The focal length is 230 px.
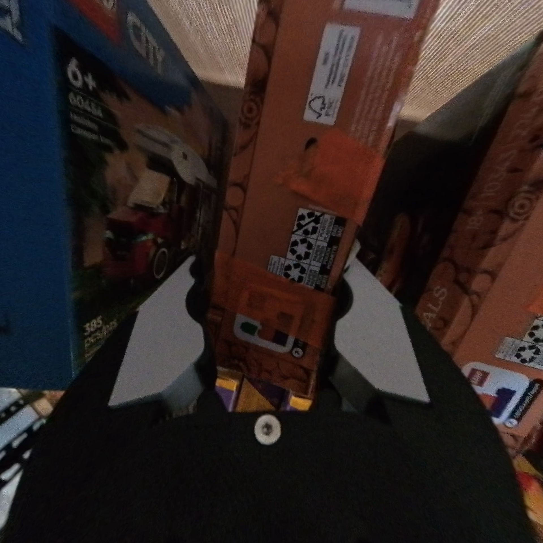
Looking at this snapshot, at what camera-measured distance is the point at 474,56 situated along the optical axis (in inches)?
7.61

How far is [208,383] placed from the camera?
78 mm

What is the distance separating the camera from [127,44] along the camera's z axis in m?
0.121

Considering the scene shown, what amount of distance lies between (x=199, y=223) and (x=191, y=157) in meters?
0.075

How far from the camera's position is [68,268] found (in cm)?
11.3

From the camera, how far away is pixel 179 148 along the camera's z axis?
194 millimetres

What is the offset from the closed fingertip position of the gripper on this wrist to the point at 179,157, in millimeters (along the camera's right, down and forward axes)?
(-78, -86, 44)

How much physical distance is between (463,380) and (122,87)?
0.643 ft

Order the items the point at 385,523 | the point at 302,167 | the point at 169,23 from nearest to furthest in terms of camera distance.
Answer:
1. the point at 385,523
2. the point at 302,167
3. the point at 169,23

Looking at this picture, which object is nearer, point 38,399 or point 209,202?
point 209,202

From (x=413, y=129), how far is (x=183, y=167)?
0.691ft

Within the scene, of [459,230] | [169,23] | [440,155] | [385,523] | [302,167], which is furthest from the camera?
[169,23]

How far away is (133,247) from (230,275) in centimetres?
9.5

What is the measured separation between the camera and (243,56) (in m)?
0.254

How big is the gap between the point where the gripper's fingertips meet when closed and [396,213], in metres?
0.111

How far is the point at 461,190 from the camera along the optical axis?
0.376 ft

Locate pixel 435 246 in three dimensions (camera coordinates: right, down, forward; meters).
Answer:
(0.089, -0.014, 0.124)

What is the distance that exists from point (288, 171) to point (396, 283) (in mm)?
111

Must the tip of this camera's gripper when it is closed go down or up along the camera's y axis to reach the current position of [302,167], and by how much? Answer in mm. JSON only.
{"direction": "up", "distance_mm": 27}

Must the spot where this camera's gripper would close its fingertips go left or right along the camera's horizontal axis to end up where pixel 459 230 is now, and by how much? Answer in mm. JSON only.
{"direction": "right", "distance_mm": 92}

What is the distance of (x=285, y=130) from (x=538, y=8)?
212 millimetres

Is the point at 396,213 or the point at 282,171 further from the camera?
the point at 396,213

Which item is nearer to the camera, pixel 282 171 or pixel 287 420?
pixel 287 420

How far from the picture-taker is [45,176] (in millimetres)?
99

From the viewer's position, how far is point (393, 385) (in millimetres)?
63

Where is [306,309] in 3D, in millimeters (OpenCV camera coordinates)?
(16, 17, 105)

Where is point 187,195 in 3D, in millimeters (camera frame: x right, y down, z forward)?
(-83, -76, 226)
